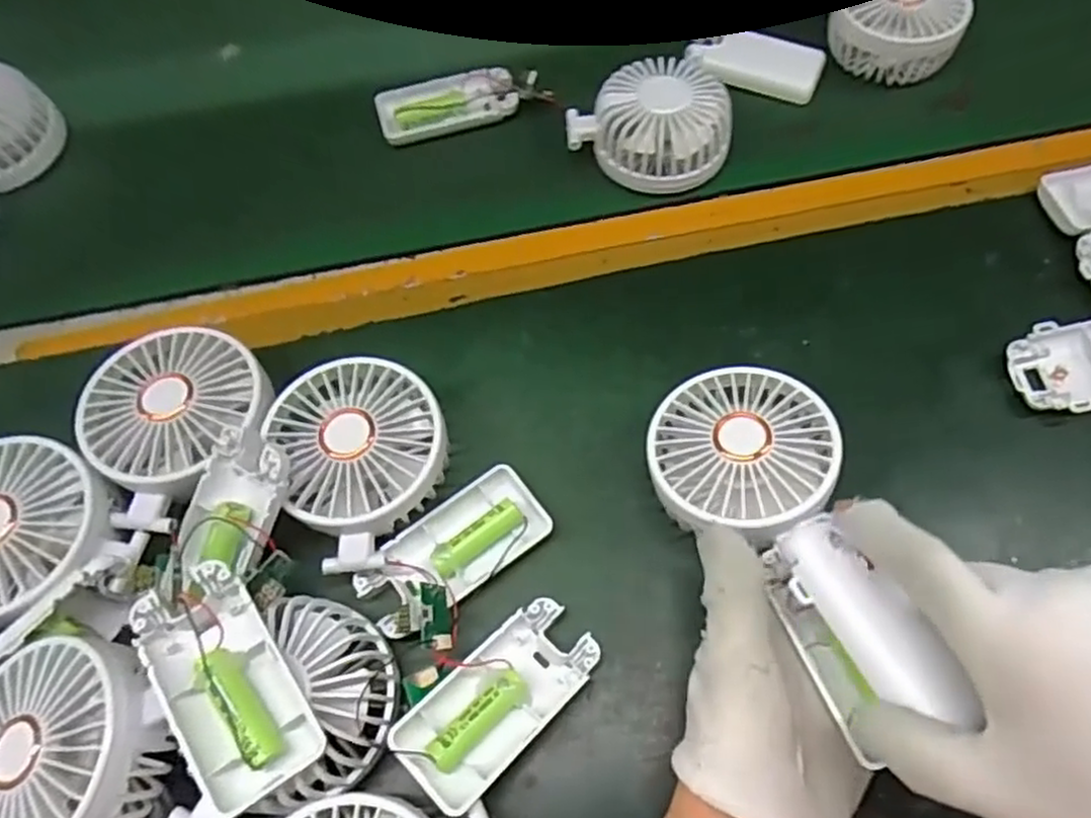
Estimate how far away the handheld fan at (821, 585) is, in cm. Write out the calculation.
Edges: (684, 380), (884, 767)
Real span ≈ 19.1 cm
Apparent span = √((884 - 684)² + (767 - 380)²) = 436 px
Focal length ≈ 720 px
Depth = focal length × real span / apparent span = 720 × 19.1 / 436 = 31.5 cm
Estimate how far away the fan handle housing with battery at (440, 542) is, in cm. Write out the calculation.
Edges: (376, 623), (543, 506)
Real span ≈ 10.1 cm
Apparent span = √((543 - 376)² + (623 - 506)²) = 204 px
Depth = focal length × real span / apparent span = 720 × 10.1 / 204 = 35.6 cm
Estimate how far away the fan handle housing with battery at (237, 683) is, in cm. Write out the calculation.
Edges: (152, 590), (265, 797)
Real span ≈ 9.6 cm
Apparent span = √((265 - 152)² + (797 - 590)²) = 236 px
Depth = focal length × real span / apparent span = 720 × 9.6 / 236 = 29.3 cm
